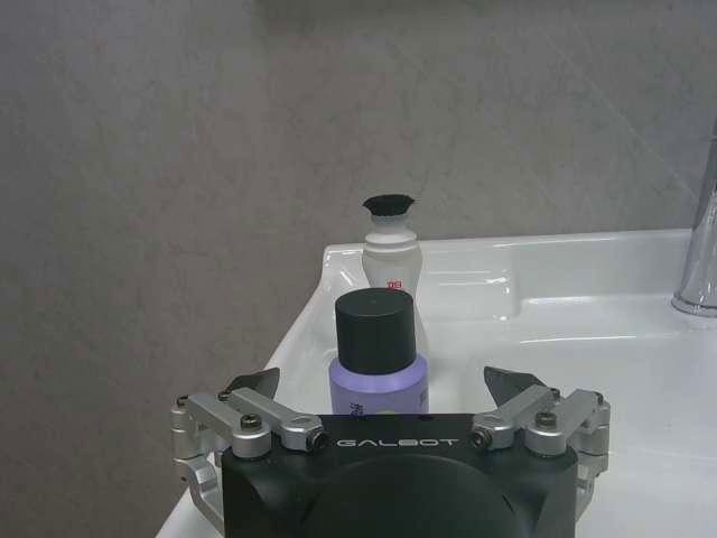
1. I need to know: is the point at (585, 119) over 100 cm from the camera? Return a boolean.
false
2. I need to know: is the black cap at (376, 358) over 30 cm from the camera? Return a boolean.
false
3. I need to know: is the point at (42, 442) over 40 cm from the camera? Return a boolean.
true
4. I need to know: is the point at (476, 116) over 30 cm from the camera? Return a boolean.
true
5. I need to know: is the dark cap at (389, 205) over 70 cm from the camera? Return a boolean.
false
